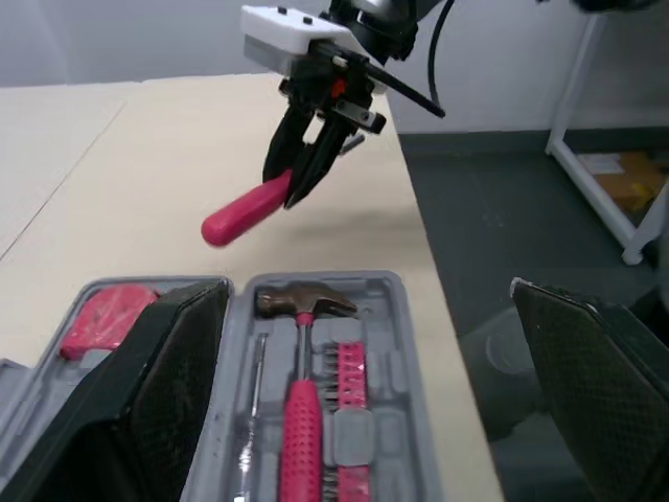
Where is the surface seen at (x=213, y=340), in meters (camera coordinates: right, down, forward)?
(-0.026, 0.019, 0.089)

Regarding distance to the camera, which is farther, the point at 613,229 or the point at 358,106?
the point at 613,229

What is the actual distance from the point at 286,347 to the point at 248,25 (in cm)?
19.1

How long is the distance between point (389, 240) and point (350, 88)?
147 mm

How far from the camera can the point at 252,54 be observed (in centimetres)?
23.0

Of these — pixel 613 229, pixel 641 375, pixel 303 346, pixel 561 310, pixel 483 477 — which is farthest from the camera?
pixel 613 229

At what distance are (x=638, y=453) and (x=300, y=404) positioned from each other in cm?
19.8

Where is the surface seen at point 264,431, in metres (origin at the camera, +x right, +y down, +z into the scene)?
(-0.041, 0.101, 0.235)

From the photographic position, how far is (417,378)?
0.827ft

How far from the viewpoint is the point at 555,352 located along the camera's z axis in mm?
83

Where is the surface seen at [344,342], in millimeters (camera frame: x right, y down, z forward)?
(5, 58, 270)

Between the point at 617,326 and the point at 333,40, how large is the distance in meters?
0.207

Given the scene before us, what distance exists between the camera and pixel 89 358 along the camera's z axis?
10.64 inches

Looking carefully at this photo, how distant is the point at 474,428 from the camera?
0.789 feet

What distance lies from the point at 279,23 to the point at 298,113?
6.6 centimetres

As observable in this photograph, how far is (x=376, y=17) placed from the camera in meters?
0.263

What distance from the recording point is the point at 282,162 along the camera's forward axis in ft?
0.947

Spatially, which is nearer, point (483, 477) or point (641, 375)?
point (641, 375)

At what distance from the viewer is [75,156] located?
0.499 meters

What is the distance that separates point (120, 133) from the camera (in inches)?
21.13

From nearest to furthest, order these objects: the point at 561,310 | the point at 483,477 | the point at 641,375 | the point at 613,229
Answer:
the point at 641,375 → the point at 561,310 → the point at 483,477 → the point at 613,229

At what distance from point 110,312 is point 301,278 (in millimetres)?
137

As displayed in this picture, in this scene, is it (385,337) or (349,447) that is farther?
(385,337)
